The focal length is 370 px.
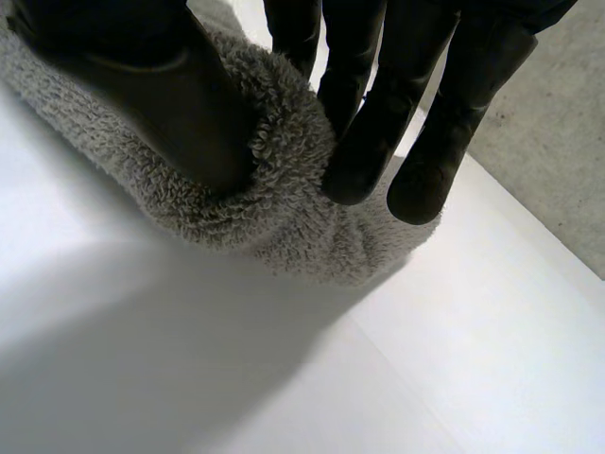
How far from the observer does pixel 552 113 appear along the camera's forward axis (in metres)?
0.556

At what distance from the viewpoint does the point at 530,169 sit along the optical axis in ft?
1.937

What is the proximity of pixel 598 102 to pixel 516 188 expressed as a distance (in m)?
0.157

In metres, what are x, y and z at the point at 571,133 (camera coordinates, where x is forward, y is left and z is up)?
(0.550, -0.406, 0.134)

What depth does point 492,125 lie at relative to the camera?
60.3 cm

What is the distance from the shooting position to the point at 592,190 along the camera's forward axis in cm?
55.3

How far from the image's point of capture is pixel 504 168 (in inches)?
24.03

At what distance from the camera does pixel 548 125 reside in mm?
563

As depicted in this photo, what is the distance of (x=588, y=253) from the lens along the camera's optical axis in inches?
22.64

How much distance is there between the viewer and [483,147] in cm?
61.9

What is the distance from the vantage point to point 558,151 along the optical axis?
564 millimetres

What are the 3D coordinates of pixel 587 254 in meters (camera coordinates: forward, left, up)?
(0.576, -0.451, -0.048)

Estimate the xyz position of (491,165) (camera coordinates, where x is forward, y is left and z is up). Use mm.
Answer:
(620, -321, 98)
